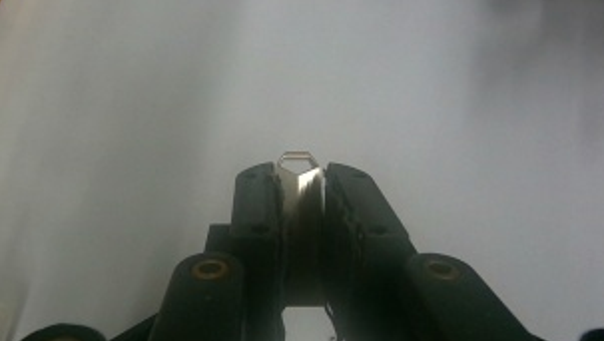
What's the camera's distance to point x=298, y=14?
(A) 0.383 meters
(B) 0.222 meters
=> B
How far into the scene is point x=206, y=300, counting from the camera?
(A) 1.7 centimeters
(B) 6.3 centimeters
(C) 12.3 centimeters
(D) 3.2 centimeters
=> B
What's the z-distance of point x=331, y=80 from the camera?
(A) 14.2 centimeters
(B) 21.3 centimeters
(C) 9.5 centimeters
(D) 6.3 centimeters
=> B
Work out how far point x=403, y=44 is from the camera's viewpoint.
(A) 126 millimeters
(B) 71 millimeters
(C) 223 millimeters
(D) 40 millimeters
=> C
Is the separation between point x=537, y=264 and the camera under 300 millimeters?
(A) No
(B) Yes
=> B
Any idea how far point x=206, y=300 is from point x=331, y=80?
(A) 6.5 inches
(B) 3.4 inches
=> A
